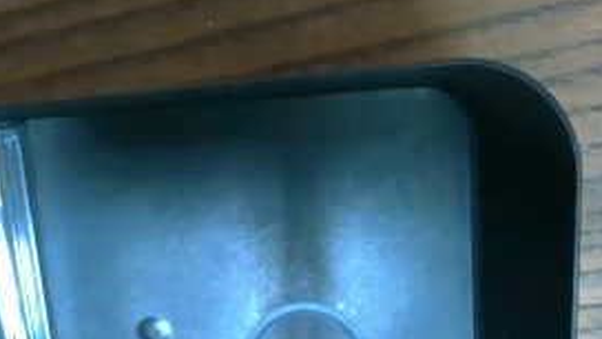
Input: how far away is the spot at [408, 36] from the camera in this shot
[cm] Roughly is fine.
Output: 17
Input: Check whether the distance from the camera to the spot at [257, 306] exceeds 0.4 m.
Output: Nope.
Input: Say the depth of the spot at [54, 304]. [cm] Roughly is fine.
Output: 18
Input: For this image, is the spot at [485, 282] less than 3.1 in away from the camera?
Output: Nope.
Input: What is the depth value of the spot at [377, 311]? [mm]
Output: 180
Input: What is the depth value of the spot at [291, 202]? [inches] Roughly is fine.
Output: 7
